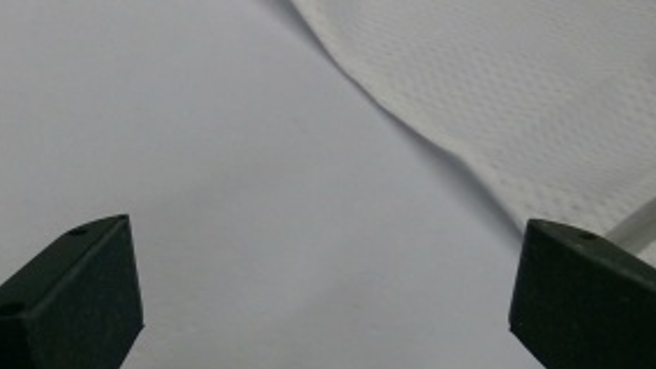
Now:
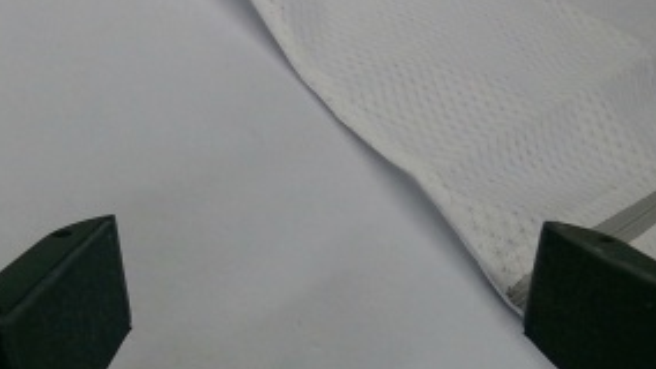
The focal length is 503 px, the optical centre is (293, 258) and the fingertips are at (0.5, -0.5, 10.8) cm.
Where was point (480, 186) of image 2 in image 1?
[527, 165]
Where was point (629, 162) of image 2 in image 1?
out of view
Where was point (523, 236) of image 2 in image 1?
[576, 213]
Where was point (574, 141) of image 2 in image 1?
[619, 118]
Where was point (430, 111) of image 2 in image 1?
[472, 94]
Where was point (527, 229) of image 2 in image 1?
[580, 206]
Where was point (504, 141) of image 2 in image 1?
[548, 120]
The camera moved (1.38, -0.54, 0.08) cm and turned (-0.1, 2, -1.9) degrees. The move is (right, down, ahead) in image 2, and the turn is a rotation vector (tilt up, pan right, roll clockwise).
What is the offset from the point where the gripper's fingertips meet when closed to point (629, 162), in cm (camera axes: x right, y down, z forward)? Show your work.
Match in image 1: out of view, so can't triangulate
Depth ≈ 24.7 cm
Right of the camera ≈ 16.7 cm
Down from the camera ≈ -4.8 cm
Offset = (right, down, depth) − fingertips = (16.7, -4.8, 24.7) − (0.5, -0.5, 10.8) = (16.2, -4.3, 13.9) cm
Between the fingers? no
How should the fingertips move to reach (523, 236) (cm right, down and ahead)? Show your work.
Match in image 1: (576, 213)
Lens distortion: small
Without the rotation = (576, 213) rotated by (0.1, -2, 1.9) degrees = (555, 222)
Disparity in x = 555 − 523 = 32 px
Pixels from centre = 555 − 293 = 262 px
Depth = (focal length × move right − pixels from centre × move ahead) ÷ disparity = (503 × 1.38 − 262 × 0.08) ÷ 32 = (694.14 − 20.96) ÷ 32 = 673.18 ÷ 32 = 21.0 cm
Right of the camera = (x − centre x) × depth ÷ focal length = (523 − 293) × 21.0 ÷ 503 = 9.6 cm
Down from the camera = (y − centre y) × depth ÷ focal length = (236 − 258) × 21.0 ÷ 503 = -0.9 cm
Offset = (right, down, depth) − fingertips = (9.6, -0.9, 21.0) − (0.5, -0.5, 10.8) = (9.1, -0.4, 10.2) cm
Between the fingers? no
